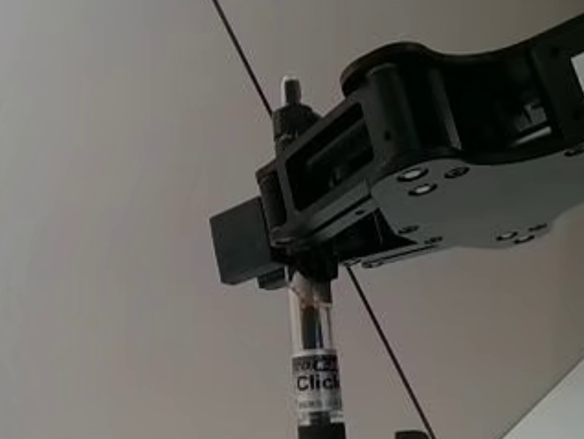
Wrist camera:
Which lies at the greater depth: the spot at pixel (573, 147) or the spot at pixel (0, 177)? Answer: The spot at pixel (0, 177).
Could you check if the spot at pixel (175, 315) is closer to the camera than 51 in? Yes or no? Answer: Yes.
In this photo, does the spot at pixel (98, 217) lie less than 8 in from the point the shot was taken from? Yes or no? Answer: No.
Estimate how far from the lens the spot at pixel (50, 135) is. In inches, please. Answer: 19.7 in.
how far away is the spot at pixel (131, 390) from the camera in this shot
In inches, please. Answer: 19.9 in.
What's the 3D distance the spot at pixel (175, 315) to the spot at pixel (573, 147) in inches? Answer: 16.6 in.
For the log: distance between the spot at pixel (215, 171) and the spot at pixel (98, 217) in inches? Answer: 3.9 in.
